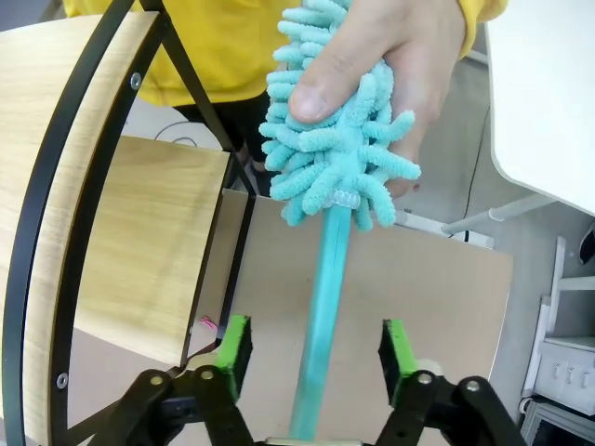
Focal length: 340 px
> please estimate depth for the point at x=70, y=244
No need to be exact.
4 inches.
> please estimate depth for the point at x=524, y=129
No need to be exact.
16 inches.
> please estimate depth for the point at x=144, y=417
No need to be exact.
3 inches.
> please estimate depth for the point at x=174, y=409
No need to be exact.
4 inches.
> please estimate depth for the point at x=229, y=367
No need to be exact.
4 inches.
